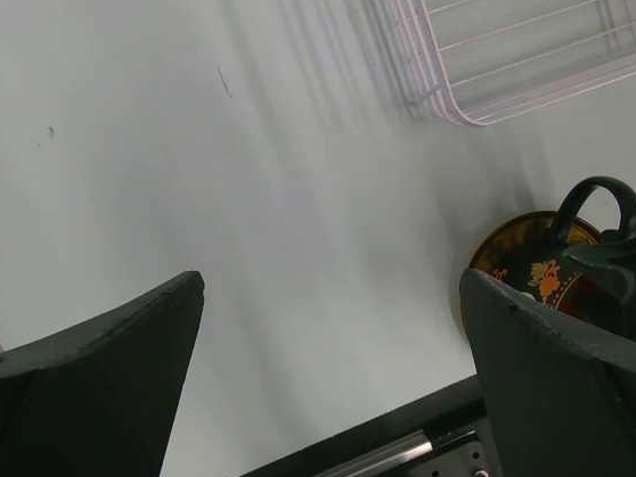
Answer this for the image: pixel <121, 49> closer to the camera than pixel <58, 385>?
No
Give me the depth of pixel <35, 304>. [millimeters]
362mm
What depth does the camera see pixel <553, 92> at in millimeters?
378mm
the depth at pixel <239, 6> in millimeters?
349mm
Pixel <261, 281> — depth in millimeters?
376mm
